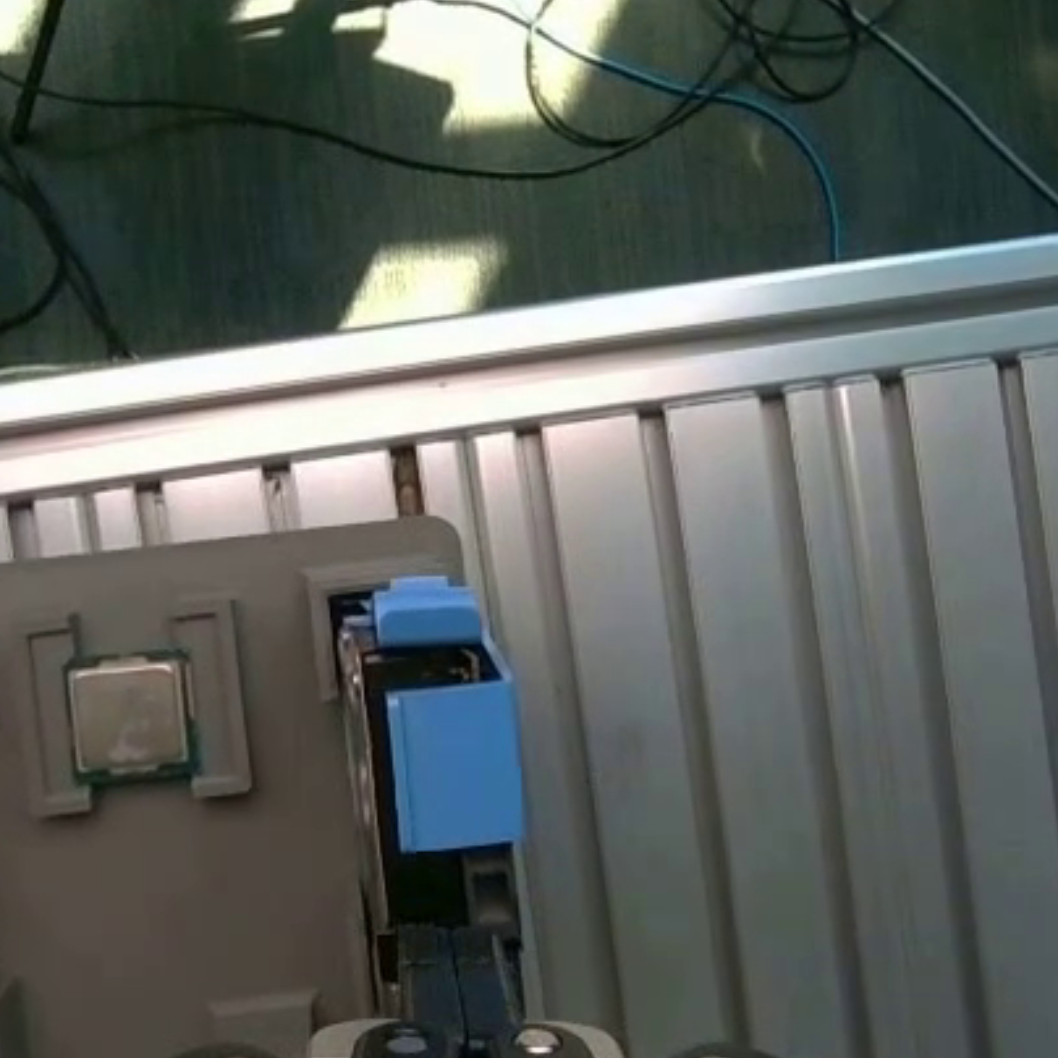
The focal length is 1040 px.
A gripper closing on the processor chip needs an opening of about 0.034 meters.
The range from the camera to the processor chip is 0.302 meters.
